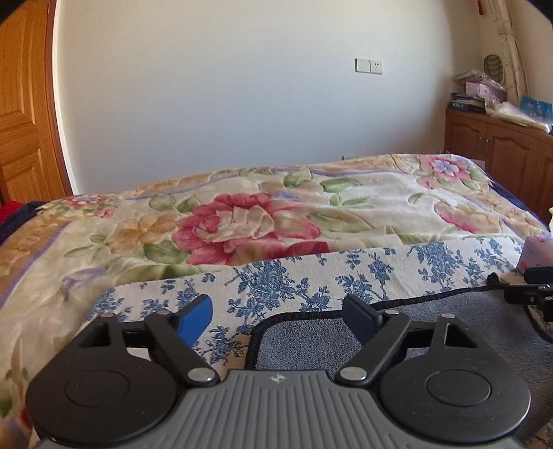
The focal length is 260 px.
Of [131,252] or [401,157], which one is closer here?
[131,252]

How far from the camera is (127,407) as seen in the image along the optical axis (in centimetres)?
4.2

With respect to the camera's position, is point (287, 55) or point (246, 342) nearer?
point (246, 342)

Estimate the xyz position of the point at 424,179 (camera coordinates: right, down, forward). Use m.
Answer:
(0.398, -0.164, 0.612)

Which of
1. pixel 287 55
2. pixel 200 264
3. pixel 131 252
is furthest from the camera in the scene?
pixel 287 55

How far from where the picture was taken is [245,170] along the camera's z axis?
0.673m

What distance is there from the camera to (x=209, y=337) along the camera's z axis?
0.222 meters

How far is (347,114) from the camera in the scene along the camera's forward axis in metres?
1.312

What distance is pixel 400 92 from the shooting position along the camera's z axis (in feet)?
4.073

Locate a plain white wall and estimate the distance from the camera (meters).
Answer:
(225, 103), 1.229 meters

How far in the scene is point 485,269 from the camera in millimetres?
268

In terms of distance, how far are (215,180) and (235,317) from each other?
0.474 m

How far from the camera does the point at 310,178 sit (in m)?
0.626

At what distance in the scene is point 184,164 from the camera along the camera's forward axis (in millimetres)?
1378

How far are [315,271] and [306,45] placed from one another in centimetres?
134.8

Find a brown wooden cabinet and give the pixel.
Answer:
[498,152]

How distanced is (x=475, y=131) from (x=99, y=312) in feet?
5.767

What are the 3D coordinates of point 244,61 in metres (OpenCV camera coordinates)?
(-0.184, -0.943, 1.120)

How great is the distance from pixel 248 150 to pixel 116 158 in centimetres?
82.4
